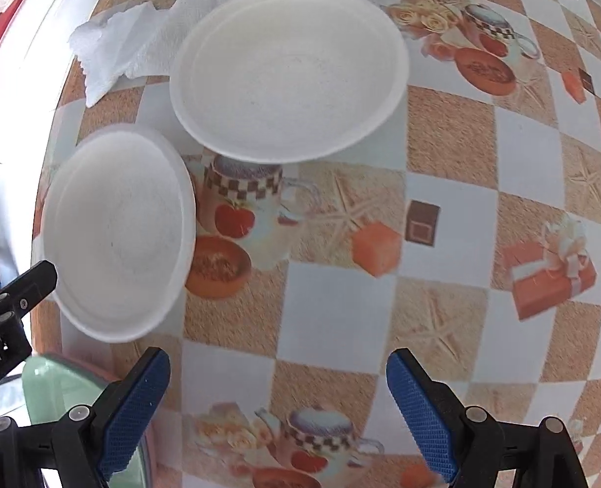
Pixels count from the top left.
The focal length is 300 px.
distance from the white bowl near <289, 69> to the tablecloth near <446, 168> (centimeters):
13.1
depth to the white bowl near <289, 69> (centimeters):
19.8
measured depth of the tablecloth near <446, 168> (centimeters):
19.3
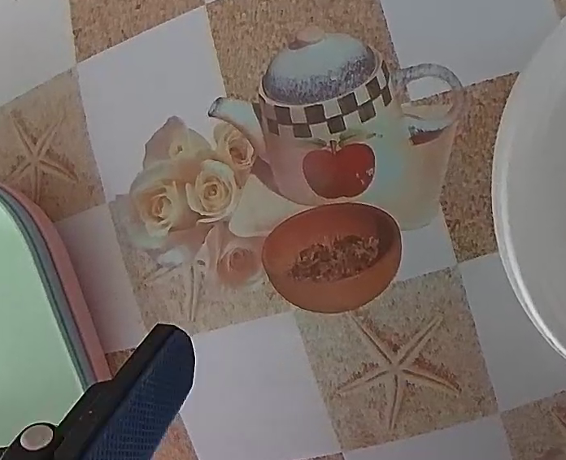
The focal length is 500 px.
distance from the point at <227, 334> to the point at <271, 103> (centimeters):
9.5
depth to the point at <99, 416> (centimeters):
8.4
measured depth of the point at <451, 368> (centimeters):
18.8
